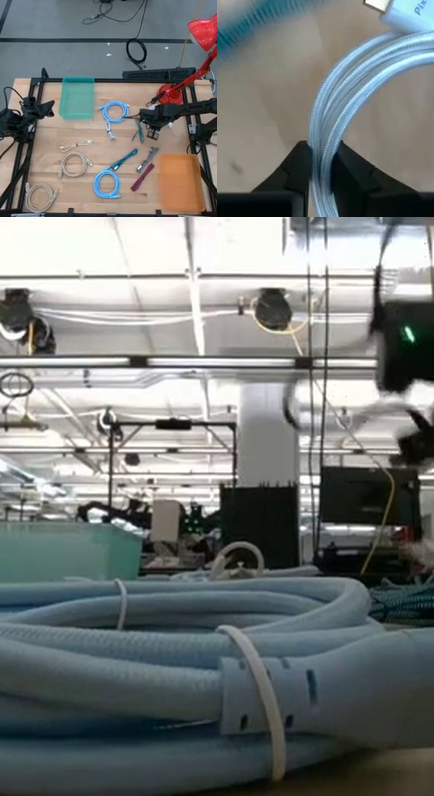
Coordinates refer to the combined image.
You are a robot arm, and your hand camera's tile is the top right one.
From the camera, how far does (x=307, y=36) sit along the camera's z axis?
131 mm

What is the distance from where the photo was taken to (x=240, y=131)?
0.436ft

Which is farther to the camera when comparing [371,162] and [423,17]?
[371,162]

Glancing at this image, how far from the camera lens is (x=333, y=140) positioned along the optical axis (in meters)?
0.09

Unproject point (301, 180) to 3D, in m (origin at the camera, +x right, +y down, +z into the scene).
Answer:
(-0.007, 0.022, 0.064)

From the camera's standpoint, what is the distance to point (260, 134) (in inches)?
5.40

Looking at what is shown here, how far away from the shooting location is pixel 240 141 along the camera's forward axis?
0.13 meters

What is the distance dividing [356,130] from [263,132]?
0.07 m

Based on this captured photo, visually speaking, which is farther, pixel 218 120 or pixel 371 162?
pixel 371 162

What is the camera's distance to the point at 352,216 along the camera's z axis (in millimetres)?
71

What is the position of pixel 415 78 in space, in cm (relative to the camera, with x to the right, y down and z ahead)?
(6.3, -2.1, 15.9)

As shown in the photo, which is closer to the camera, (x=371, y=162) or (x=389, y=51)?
(x=389, y=51)

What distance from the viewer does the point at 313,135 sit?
95 mm

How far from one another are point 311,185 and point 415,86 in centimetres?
10.9

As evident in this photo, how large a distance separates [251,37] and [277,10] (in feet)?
0.07

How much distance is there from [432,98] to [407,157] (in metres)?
0.05

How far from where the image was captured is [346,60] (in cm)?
9.7
